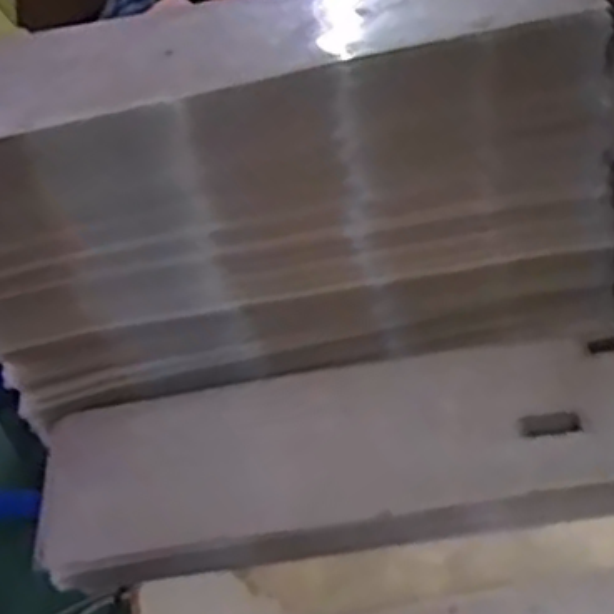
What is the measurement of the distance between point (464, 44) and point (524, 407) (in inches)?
9.14

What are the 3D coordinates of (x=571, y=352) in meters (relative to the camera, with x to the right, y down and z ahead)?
(0.175, 0.030, 0.680)

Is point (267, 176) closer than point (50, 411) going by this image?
Yes

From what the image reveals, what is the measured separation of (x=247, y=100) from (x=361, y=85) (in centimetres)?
6.9

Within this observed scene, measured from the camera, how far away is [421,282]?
69.2 cm

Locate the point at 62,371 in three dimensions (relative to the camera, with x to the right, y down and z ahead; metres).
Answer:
(-0.163, 0.043, 0.714)

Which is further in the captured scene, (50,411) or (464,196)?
(50,411)

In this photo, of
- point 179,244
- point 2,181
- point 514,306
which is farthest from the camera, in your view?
point 514,306

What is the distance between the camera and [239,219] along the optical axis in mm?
650

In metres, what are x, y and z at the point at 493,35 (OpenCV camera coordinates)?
(0.111, -0.162, 0.608)

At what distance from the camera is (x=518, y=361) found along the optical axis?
26.73 inches

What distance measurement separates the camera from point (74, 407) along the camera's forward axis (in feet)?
2.425

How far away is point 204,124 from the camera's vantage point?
59.5 cm

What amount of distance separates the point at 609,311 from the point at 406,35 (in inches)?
10.33

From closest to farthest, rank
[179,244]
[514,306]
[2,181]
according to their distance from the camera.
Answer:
1. [2,181]
2. [179,244]
3. [514,306]

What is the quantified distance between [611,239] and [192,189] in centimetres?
28.0

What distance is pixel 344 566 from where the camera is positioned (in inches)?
25.38

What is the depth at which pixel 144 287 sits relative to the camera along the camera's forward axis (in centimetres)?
66.5

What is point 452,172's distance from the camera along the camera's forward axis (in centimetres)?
65.6

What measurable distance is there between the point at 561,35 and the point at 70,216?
1.026 ft

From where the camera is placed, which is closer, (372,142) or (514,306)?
(372,142)

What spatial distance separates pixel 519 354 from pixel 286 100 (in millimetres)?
229

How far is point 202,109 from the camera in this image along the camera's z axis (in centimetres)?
58.6
